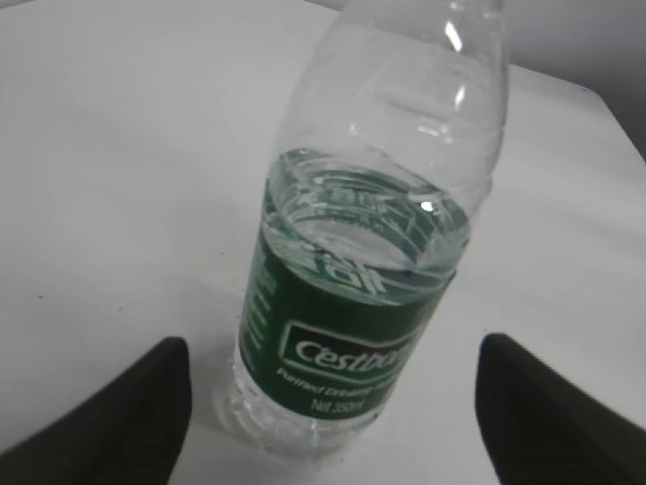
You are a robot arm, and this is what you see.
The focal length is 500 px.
- Okay, pixel (x=556, y=109) versus pixel (x=403, y=457): which one's closer to the camera?
- Pixel (x=403, y=457).
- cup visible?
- No.
